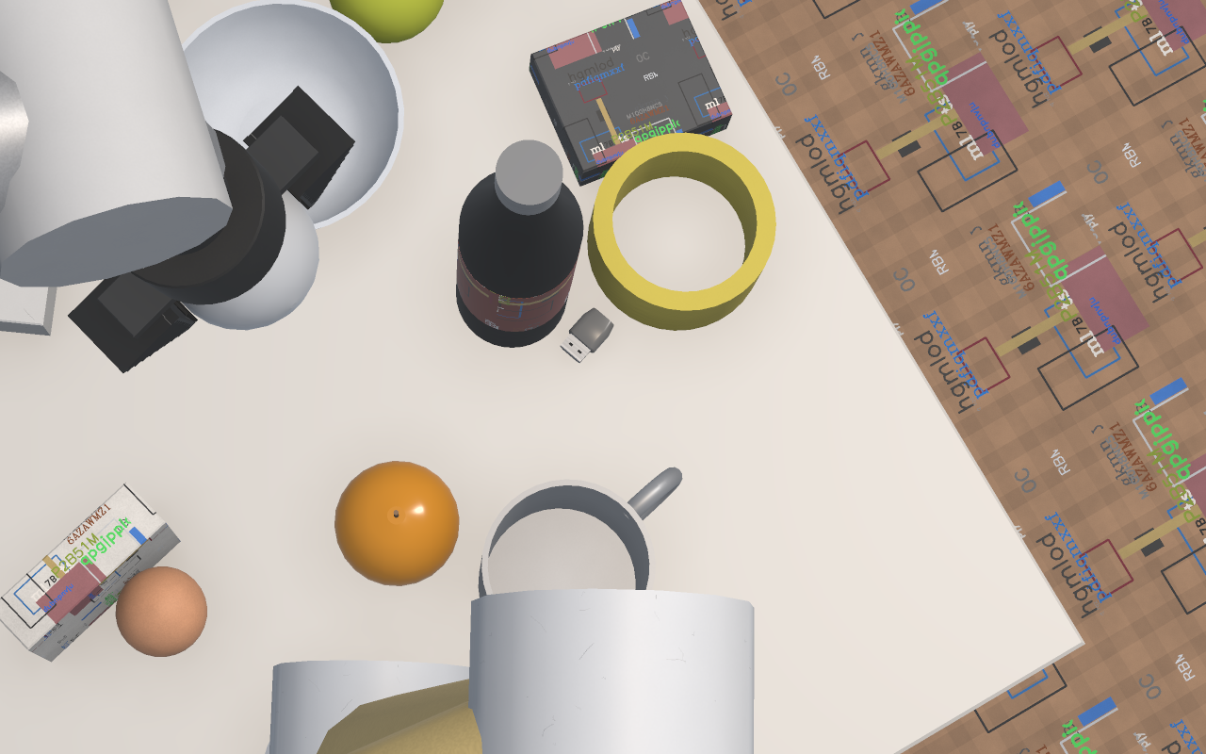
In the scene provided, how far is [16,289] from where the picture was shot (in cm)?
122.7

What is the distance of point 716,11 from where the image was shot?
7.299 feet

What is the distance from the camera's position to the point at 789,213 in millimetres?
1292

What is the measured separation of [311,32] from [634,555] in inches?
12.92

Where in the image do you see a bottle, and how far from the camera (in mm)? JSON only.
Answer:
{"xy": [518, 248], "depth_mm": 1103}

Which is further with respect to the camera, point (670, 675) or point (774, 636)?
point (774, 636)

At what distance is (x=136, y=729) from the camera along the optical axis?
47.76 inches

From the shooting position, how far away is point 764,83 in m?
2.214

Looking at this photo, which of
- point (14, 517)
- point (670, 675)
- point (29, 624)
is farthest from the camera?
point (14, 517)

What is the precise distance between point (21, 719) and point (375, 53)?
39.0 centimetres

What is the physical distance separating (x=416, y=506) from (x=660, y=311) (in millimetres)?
166

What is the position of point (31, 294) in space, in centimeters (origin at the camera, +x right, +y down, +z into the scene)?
(-29.6, -4.3, 122.7)

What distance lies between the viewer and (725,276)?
1283mm

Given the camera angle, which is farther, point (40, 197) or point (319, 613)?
point (319, 613)

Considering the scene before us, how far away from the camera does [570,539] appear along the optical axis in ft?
4.083

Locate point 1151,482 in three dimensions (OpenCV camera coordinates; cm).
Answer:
(50.2, 9.6, 216.5)

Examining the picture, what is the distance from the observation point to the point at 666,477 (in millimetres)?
1188

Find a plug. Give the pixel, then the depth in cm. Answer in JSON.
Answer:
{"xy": [587, 335], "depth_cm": 126.2}

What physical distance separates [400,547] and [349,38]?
277 mm
